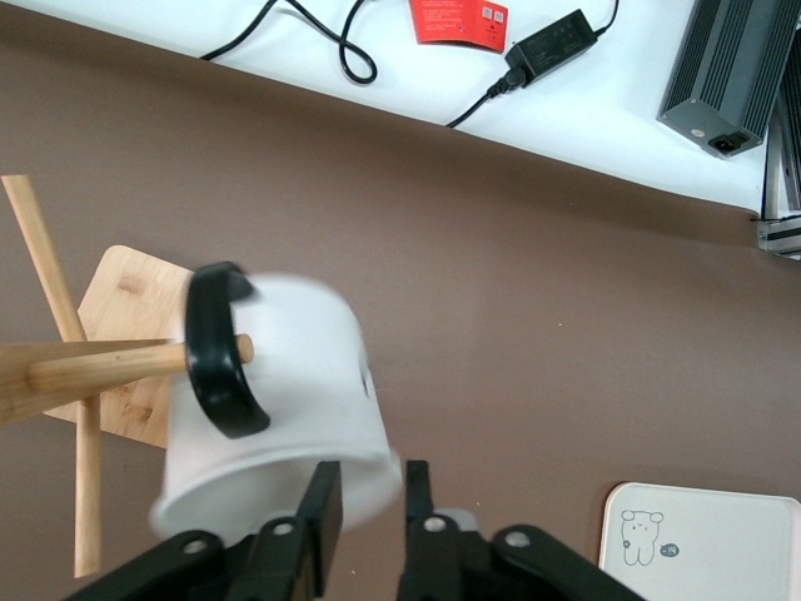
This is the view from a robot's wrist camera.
To center on the peg at (x=112, y=367), the arm must translate left.
To be aimed dead at the peg at (x=112, y=367), I should move in my camera view up.
The depth of the peg at (x=112, y=367) is 15.7 cm.
